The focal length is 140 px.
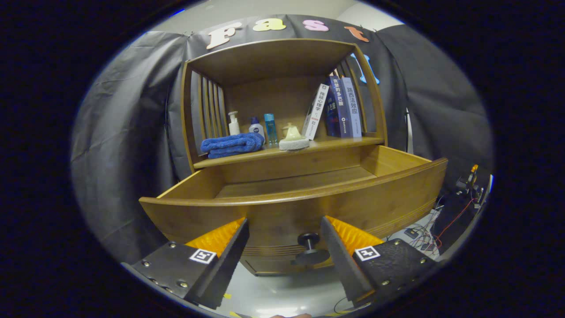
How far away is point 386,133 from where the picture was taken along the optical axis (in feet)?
1.041

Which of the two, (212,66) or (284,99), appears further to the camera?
(284,99)

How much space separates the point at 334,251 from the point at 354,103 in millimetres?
488

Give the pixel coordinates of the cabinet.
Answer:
[283,110]

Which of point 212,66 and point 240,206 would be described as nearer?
point 240,206

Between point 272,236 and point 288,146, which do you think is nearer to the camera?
point 272,236

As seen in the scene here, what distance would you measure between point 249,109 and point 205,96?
245mm

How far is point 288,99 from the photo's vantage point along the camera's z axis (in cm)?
61.8

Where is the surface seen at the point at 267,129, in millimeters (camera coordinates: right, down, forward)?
(-76, -167, 575)

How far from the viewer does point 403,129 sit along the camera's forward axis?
2.508 ft

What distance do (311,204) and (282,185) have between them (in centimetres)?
28.7

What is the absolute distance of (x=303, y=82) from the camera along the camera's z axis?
1.956 feet

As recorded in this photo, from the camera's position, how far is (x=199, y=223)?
145 mm

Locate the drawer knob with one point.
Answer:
(310, 249)

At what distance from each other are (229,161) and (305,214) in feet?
0.851

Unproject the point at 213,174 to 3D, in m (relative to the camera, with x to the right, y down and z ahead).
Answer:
(-0.221, 0.032, 0.404)

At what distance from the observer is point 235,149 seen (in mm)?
374

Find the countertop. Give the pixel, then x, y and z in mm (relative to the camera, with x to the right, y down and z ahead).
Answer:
[318,145], at (80, -56, 353)

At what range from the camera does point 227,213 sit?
0.458 ft

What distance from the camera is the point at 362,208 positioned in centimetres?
14.2
